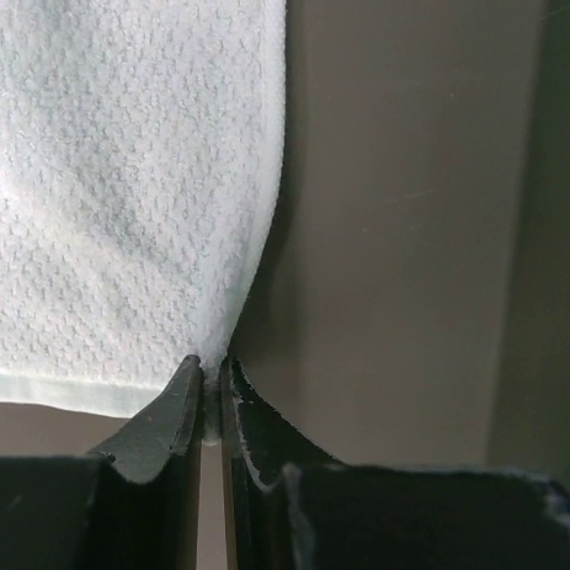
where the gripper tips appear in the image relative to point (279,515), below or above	above
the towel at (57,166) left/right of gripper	left
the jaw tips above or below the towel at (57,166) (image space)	below
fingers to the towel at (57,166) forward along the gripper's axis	5 cm
